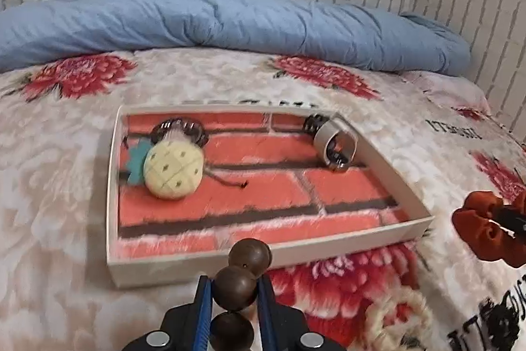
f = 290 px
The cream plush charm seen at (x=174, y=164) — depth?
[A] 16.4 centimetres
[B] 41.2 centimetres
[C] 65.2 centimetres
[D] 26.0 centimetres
[D] 26.0 centimetres
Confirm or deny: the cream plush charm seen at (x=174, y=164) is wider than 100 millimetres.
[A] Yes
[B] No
[B] No
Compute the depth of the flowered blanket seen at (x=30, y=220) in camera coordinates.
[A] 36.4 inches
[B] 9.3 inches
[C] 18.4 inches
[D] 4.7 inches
[B] 9.3 inches
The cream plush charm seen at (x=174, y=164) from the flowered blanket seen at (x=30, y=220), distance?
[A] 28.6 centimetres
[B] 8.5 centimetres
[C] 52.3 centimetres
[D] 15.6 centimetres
[D] 15.6 centimetres
